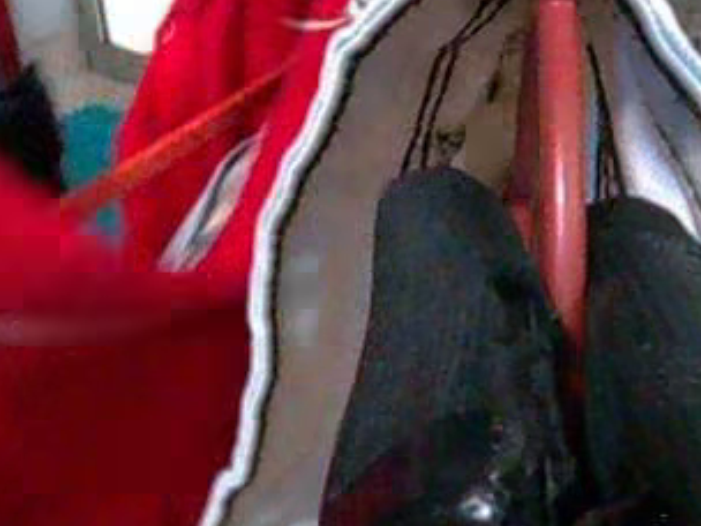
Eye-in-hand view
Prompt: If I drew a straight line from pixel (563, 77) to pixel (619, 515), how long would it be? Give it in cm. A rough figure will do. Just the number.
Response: 4

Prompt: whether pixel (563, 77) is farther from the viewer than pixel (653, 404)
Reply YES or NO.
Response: YES

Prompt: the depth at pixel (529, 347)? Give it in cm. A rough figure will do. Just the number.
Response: 7

